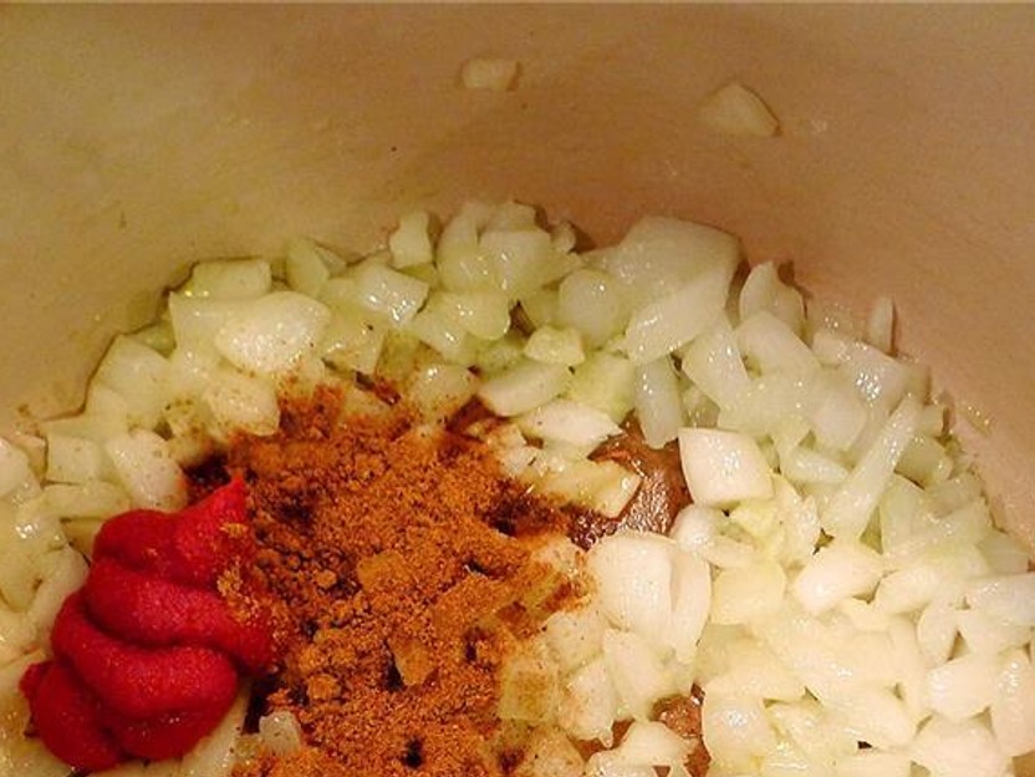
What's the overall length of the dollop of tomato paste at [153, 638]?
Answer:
5.0 centimetres
